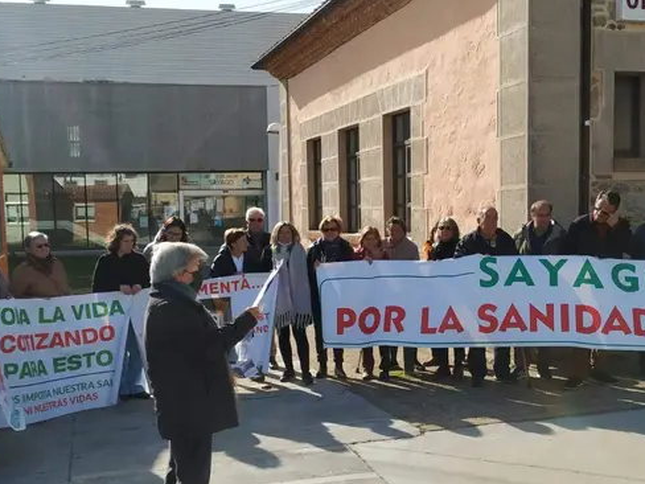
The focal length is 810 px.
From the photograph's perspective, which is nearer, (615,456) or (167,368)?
(167,368)

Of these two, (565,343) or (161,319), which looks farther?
(565,343)

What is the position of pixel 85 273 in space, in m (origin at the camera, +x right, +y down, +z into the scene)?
(-7.34, 0.97, 25.37)

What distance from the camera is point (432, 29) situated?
11.2 m

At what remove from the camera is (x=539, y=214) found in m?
8.19

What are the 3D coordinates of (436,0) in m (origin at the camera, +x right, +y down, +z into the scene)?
(1.55, -3.27, 11.04)

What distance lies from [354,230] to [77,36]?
89.1 feet

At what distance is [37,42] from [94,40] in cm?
255

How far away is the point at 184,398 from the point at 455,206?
7.17m

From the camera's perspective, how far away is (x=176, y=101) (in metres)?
30.8

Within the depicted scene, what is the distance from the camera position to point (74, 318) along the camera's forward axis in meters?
7.71

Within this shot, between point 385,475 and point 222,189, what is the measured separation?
2719cm

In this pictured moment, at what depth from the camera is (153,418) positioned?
7.26 metres

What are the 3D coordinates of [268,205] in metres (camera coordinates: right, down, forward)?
(-2.11, -1.43, 32.22)

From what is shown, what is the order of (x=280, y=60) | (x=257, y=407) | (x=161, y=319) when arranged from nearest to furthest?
(x=161, y=319) → (x=257, y=407) → (x=280, y=60)

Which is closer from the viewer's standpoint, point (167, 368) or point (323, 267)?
point (167, 368)

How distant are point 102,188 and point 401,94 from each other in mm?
21094

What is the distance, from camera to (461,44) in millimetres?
10405

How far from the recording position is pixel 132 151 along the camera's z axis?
30.7m

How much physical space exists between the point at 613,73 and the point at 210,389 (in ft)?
22.6

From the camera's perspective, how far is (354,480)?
553cm

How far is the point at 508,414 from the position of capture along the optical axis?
6.99 m

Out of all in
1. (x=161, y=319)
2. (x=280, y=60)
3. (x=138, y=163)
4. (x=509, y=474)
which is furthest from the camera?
(x=138, y=163)
